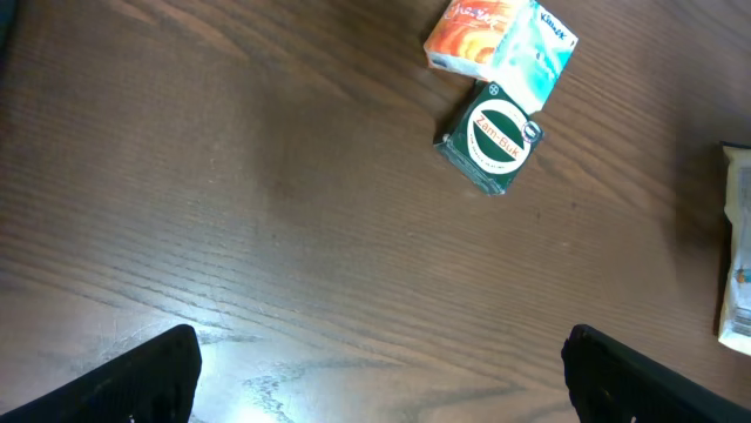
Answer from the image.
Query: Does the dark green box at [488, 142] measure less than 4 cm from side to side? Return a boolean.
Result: False
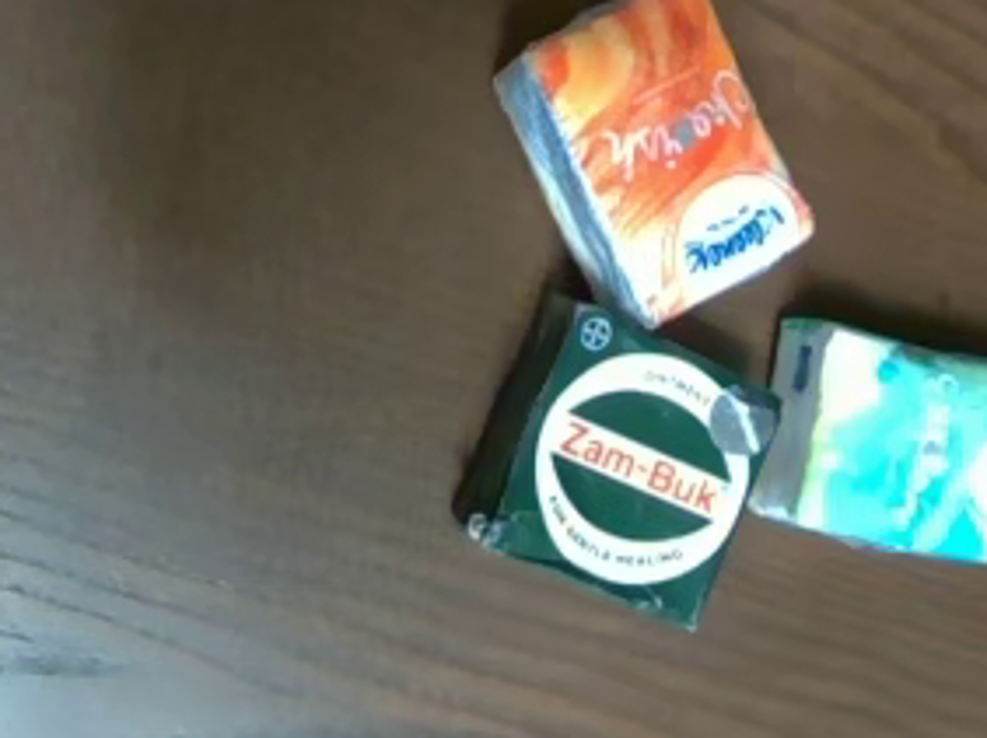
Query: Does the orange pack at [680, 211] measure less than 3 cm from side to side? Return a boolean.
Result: False
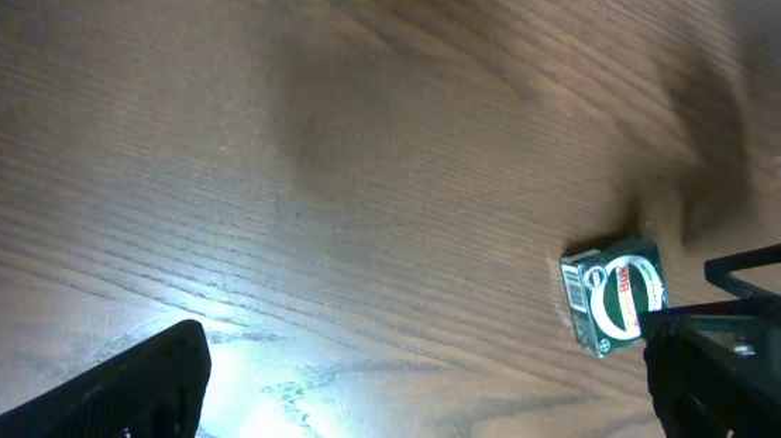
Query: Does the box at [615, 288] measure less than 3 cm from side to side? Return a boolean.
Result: False
